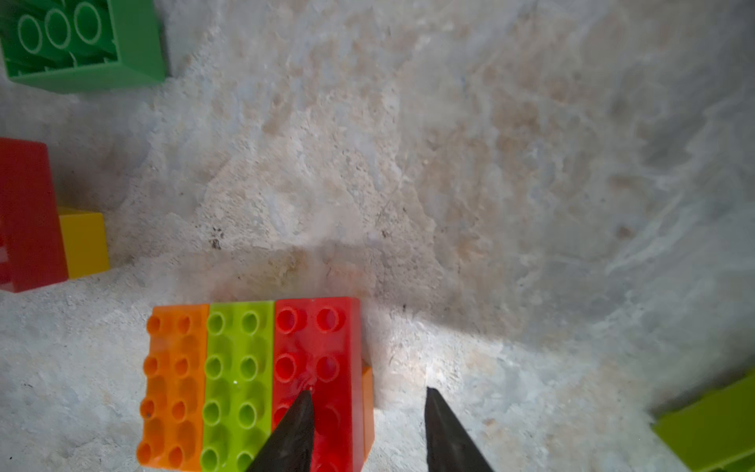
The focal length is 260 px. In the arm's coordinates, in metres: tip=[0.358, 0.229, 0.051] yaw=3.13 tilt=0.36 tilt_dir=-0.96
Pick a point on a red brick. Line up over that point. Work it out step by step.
Red brick: at (317, 352)
Going straight down, the gripper lands at: (384, 345)
Gap right in the image ≈ -0.021 m
Gap up in the image ≈ 0.012 m (as if seen from straight overhead; perspective puts the point's pixel below the landing spot)
Image right, in the arm's axes = (cos(yaw), sin(yaw)) = (cos(3.13), sin(3.13)) = (-1.000, 0.012)
Image up, in the arm's axes = (-sin(yaw), cos(yaw)) = (-0.012, -1.000)
Move = gap right × image right + gap up × image up = -0.021 × (-1.000, 0.012) + 0.012 × (-0.012, -1.000) = (0.021, -0.012) m
New position = tip + move = (0.358, 0.229) + (0.021, -0.012) = (0.379, 0.217) m
Length of the move = √(0.021² + (-0.012)²) = 0.024 m
Already lined up (within 0.02 m)? 0.024 ≥ 0.02, so no
